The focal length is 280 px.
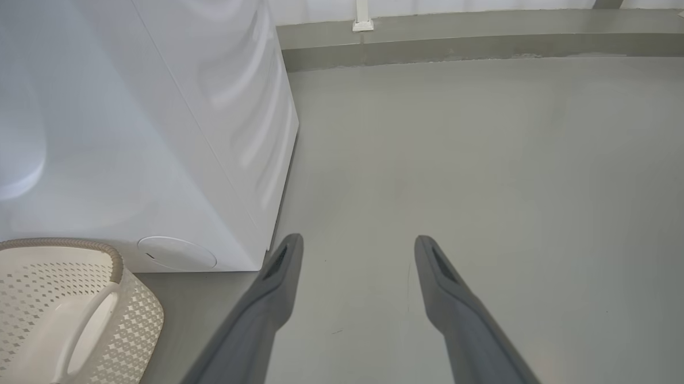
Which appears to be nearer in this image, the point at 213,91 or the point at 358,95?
the point at 213,91

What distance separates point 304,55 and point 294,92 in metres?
0.117

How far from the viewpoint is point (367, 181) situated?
539 millimetres

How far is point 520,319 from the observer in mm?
343

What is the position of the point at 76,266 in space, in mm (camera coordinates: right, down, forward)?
(-382, 107, 395)

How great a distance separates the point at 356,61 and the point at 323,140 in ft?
1.077

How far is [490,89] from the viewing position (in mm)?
690

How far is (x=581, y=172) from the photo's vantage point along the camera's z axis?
48.5 centimetres

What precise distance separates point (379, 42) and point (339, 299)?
697 mm

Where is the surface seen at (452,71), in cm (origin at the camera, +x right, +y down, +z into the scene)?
(30.9, -33.7, 76.8)

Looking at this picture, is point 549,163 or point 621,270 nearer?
point 621,270

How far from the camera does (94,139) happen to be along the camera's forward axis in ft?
0.778

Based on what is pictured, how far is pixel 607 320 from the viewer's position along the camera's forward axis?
325 mm

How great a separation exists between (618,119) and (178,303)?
36.22 inches

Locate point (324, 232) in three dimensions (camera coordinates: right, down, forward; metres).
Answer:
(-0.028, 0.069, 0.475)

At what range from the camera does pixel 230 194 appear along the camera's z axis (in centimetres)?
33.8

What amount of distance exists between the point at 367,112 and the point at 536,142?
0.372 metres

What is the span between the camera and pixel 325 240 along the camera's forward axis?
1.523ft

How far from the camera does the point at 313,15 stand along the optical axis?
0.894 meters

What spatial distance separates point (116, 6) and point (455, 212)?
0.472m

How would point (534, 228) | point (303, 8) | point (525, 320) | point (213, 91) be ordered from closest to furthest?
point (213, 91) → point (525, 320) → point (534, 228) → point (303, 8)

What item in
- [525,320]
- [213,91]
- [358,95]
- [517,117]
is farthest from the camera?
[358,95]

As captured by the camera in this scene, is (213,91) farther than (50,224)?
No
